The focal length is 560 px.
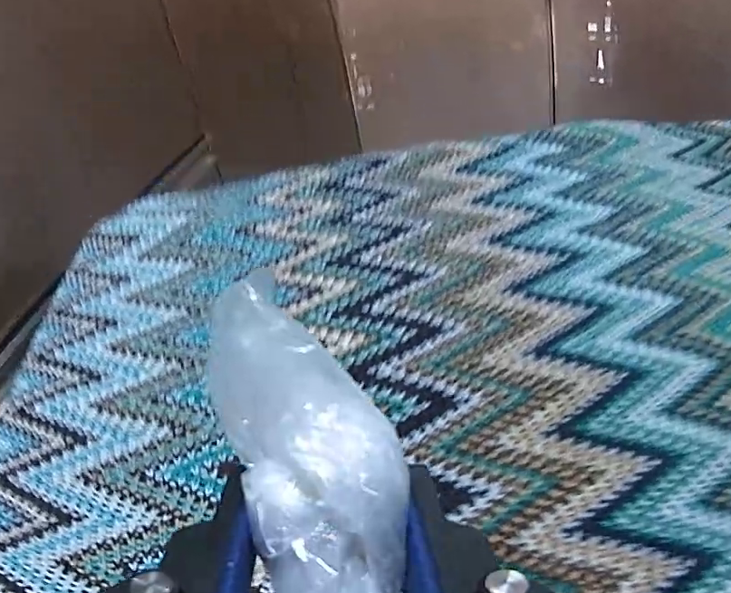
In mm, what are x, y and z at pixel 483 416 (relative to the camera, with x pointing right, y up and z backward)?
(47, -47, -213)

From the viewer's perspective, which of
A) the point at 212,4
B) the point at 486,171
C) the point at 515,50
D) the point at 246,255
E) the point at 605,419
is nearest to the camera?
the point at 605,419

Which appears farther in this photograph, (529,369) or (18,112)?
(18,112)

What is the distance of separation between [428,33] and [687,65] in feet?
1.825

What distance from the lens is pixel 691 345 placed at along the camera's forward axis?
0.729ft

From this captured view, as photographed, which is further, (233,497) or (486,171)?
(486,171)

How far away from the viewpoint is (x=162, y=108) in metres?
0.577

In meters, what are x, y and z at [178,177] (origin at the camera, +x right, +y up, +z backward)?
(-0.214, 0.140, -0.611)

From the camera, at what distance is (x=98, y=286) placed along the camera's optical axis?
0.326m

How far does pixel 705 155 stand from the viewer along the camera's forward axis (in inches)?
13.85

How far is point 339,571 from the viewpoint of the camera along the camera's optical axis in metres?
0.089

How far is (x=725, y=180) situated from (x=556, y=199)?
0.137m

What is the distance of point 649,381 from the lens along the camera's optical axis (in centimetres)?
21.2

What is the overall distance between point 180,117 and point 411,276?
452mm

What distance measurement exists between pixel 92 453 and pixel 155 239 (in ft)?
0.555

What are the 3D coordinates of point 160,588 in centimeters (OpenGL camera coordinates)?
(-3.0, -4.3, -7.0)

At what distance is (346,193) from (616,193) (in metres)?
0.176

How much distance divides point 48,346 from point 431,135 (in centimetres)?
107.9

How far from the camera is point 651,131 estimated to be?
1.238 ft

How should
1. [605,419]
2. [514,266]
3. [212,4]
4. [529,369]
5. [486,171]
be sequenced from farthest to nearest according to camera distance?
[212,4] > [486,171] > [514,266] > [529,369] > [605,419]

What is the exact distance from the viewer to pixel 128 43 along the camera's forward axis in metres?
0.503

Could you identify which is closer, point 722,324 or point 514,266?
point 722,324

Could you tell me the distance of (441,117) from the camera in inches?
46.87
